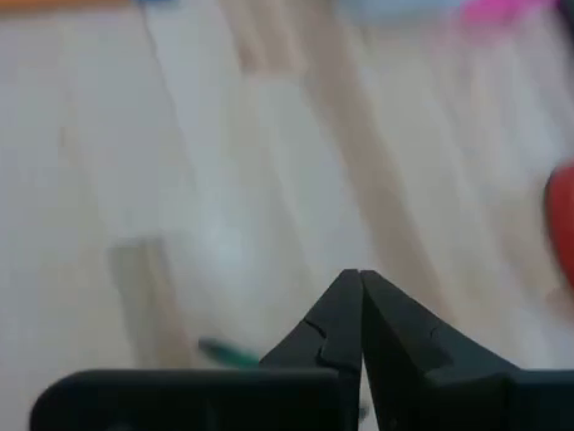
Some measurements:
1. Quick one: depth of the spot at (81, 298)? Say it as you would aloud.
Seventeen centimetres
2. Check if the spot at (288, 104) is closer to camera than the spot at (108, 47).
No
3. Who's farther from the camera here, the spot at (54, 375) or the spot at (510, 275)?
The spot at (510, 275)
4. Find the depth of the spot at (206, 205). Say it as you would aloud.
Twenty centimetres
